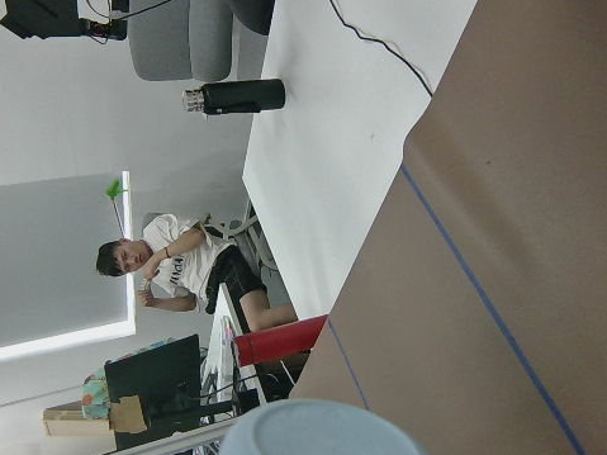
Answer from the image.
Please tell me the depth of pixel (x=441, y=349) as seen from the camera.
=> About 29.2 inches.
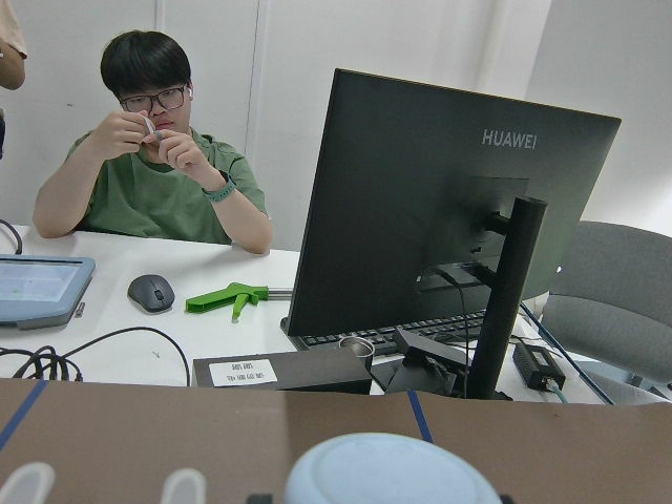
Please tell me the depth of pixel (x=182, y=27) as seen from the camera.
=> About 82.3 inches.
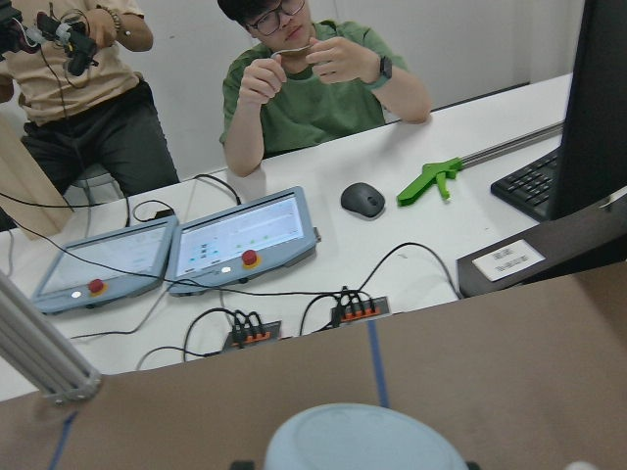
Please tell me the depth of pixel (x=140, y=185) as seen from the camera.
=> About 53.6 inches.
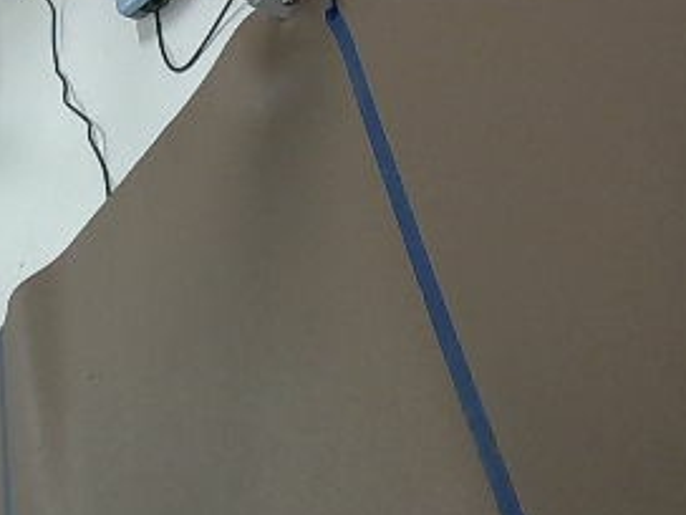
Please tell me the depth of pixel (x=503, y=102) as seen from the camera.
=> About 19.9 inches.
